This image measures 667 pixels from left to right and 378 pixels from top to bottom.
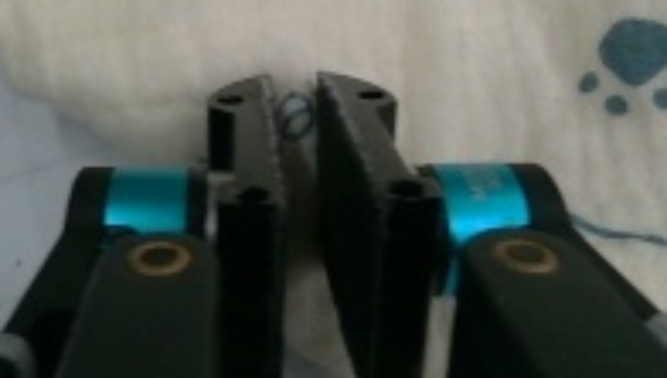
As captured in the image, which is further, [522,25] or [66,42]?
[522,25]

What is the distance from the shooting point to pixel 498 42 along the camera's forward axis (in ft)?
0.419

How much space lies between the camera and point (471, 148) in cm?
11.2

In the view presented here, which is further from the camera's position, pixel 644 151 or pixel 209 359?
pixel 644 151

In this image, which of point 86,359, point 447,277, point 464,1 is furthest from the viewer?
point 464,1

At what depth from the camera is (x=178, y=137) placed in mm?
96

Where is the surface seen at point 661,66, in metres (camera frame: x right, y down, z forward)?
(0.054, -0.021, 0.132)

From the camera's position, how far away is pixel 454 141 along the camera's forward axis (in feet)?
0.360

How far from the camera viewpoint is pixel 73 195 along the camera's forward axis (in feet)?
0.269

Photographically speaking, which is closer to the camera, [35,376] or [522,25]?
[35,376]

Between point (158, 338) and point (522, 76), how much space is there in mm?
76

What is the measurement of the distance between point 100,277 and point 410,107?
2.14 inches

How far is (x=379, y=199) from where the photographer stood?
0.264 ft

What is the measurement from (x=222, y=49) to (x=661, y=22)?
0.080 meters

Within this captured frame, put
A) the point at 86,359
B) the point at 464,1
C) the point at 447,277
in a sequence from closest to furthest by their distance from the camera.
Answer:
the point at 86,359
the point at 447,277
the point at 464,1

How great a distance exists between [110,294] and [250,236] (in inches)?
0.71

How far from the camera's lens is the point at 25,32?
109mm

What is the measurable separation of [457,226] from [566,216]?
0.039 ft

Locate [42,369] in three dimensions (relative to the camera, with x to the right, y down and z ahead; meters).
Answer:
(-0.028, 0.017, 0.069)

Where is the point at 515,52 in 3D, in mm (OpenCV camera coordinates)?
(29, -22, 124)

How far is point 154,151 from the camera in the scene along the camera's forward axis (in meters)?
0.096

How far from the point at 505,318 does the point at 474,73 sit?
54mm

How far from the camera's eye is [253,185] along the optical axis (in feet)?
0.261
